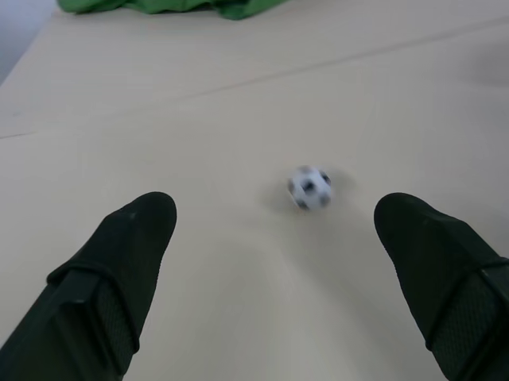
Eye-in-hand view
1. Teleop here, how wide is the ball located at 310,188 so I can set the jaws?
2.3 centimetres
